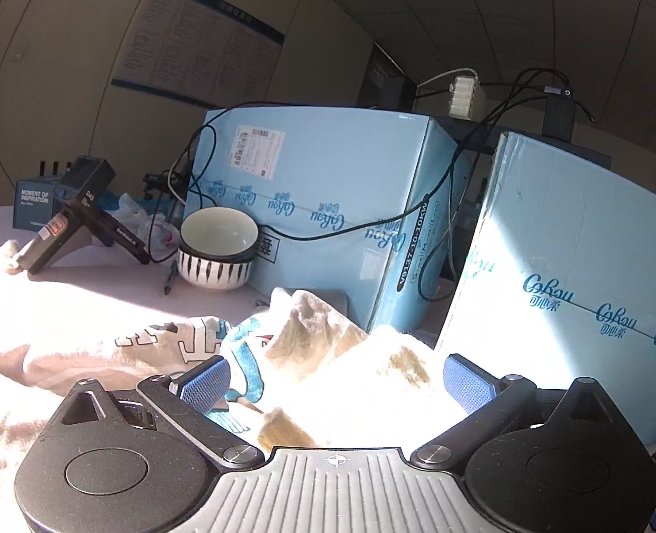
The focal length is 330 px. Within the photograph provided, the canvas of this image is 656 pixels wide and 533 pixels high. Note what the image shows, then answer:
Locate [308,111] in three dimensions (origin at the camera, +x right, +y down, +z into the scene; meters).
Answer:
(-0.028, -0.212, 0.415)

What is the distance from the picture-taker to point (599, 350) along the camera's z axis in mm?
240

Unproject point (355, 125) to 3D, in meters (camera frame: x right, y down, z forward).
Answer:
(0.032, -0.168, 0.368)

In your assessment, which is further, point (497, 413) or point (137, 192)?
point (137, 192)

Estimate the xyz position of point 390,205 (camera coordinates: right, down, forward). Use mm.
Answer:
(67, -66, 345)

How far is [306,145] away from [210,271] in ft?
0.68

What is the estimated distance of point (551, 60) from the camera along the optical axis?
1966 millimetres

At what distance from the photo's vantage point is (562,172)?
246 mm

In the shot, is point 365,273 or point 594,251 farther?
point 365,273

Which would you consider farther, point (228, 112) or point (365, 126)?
point (228, 112)

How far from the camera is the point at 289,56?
221.3 centimetres

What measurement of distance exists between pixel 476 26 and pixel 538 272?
2887 millimetres

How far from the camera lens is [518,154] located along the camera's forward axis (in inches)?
10.36

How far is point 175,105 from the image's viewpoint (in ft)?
5.62

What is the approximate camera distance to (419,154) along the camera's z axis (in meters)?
0.32

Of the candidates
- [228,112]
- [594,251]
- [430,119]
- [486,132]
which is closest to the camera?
[594,251]

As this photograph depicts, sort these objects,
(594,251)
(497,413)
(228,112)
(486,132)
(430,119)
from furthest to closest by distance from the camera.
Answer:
(228,112)
(486,132)
(430,119)
(594,251)
(497,413)

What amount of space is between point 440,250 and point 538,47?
2.86m

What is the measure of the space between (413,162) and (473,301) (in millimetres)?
155

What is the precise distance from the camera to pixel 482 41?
2212 mm

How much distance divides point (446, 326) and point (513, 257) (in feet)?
0.32

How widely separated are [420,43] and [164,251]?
3.35 metres

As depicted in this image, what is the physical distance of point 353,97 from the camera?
301.4cm
